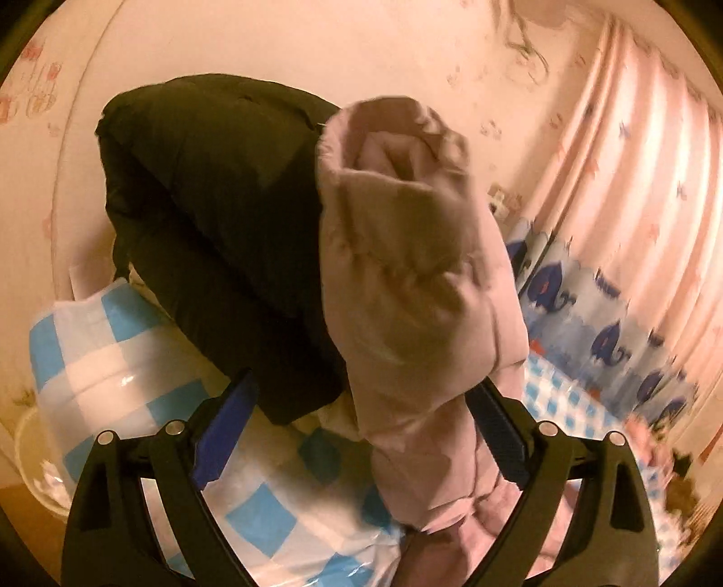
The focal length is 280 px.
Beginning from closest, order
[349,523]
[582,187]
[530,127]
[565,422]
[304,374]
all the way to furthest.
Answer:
[304,374], [349,523], [565,422], [582,187], [530,127]

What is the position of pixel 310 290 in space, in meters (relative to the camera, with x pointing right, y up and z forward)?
(-0.024, 0.002, 0.137)

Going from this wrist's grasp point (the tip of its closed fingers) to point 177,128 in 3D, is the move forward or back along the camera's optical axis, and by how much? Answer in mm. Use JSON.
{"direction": "back", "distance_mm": 21}

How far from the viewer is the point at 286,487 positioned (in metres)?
0.213

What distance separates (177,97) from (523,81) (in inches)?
62.85

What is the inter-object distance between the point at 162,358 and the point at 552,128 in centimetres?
159.4

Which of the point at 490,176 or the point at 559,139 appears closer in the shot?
the point at 559,139

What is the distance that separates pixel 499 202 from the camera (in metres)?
1.125

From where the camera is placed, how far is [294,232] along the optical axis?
129 mm

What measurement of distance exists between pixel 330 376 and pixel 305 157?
0.435 feet

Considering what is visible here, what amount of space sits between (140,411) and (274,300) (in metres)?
0.149

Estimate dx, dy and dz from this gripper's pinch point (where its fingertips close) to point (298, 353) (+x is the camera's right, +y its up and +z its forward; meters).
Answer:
(-0.036, -0.001, 0.033)

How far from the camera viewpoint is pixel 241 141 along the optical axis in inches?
4.71

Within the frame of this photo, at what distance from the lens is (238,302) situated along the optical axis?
0.151 metres

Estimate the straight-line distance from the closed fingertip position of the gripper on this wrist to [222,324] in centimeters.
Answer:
8.8

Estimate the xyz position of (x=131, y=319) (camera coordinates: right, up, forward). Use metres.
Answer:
(-0.198, -0.022, 0.182)

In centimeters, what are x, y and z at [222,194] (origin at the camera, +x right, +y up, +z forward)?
(-6.9, 5.0, 12.2)

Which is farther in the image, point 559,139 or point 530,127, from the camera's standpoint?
point 530,127

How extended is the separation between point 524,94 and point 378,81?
1.047 metres

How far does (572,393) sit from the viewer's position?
2.526ft

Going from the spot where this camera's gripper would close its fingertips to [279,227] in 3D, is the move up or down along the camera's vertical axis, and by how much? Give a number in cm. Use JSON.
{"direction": "up", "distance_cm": 6.7}

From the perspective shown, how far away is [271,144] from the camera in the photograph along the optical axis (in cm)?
12.5

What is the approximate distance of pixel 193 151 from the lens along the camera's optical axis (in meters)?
0.114

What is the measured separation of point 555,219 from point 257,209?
1204 millimetres

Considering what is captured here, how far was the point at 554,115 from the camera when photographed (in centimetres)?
91.0

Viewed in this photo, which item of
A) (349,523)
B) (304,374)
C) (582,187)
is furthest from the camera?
(582,187)
